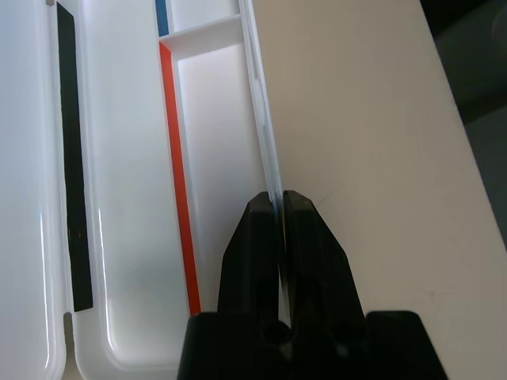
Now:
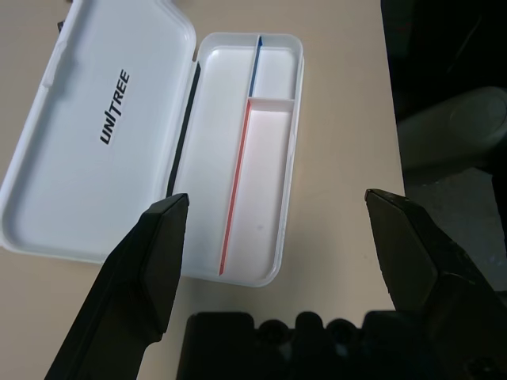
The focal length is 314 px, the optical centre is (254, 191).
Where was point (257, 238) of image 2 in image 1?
hidden
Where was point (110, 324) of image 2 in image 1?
on the gripper
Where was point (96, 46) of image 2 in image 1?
out of view
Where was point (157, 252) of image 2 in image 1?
on the gripper
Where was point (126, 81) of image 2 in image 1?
out of view
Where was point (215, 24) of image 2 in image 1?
out of view
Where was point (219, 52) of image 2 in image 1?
out of view
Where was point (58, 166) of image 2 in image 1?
out of view
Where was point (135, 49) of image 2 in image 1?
out of view
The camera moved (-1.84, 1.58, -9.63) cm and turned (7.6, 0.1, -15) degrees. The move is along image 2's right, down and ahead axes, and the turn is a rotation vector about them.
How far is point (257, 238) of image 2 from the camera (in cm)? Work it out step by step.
Same point in image 1: hidden, so can't triangulate
Estimated depth ~ 21.5 cm
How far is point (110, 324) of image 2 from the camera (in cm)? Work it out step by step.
Same point in image 1: it moves with the camera, so can't triangulate
Estimated depth ~ 7.0 cm
